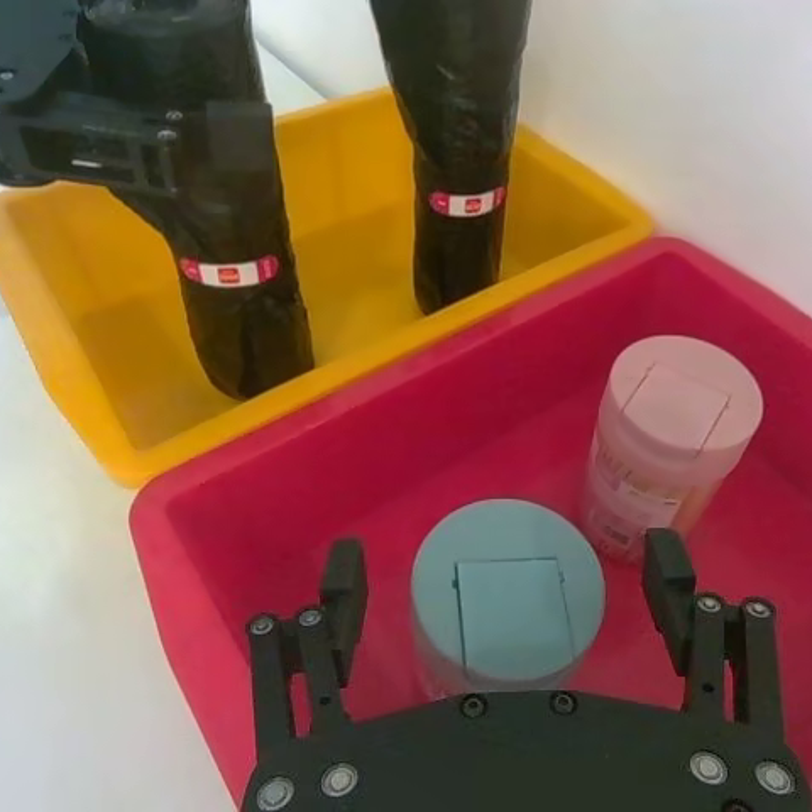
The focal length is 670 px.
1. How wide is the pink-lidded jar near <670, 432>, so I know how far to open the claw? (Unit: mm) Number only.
44
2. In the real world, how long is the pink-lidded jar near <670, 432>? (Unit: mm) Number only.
85
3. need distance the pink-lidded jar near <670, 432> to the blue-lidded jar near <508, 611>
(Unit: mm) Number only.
77
